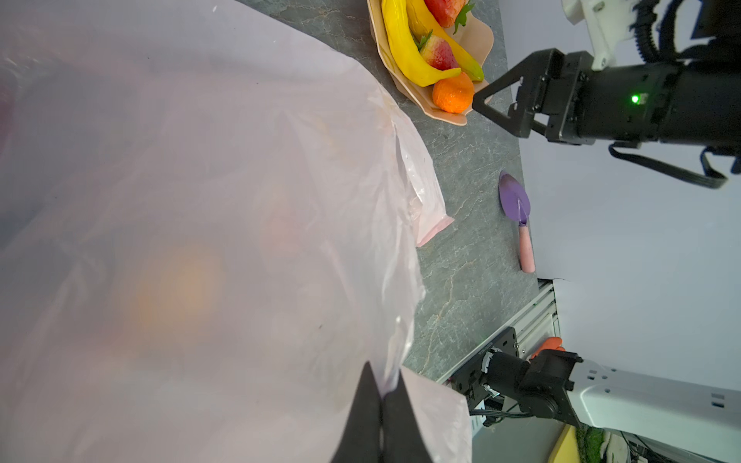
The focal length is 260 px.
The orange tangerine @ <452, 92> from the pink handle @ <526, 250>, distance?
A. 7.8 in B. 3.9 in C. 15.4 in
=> C
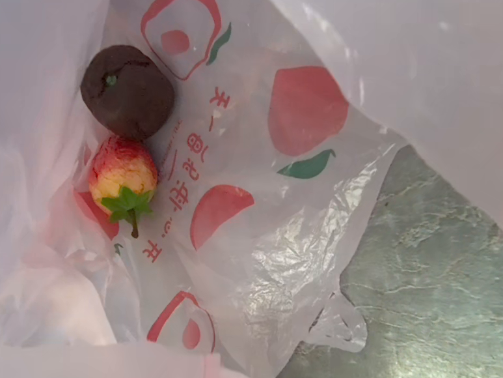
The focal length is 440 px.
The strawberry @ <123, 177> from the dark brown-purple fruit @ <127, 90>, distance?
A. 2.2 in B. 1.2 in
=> A
